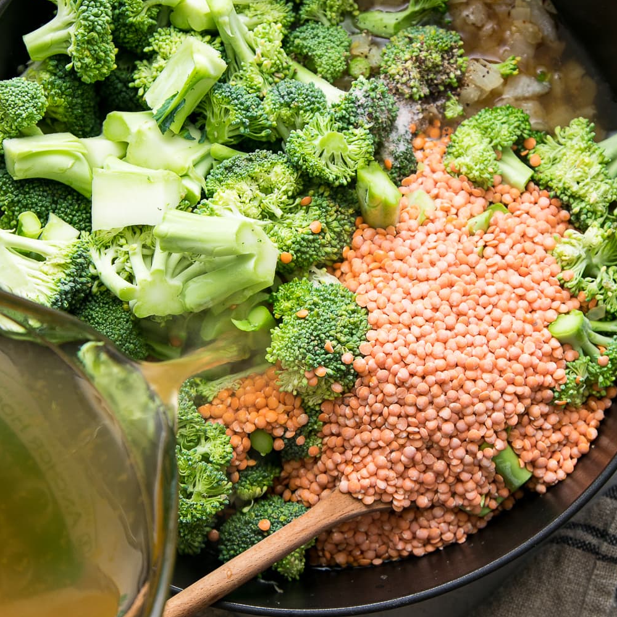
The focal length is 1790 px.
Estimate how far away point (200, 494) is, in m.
0.756
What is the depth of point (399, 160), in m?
0.780
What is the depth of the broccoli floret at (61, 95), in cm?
76.7
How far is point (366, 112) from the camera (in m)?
0.767
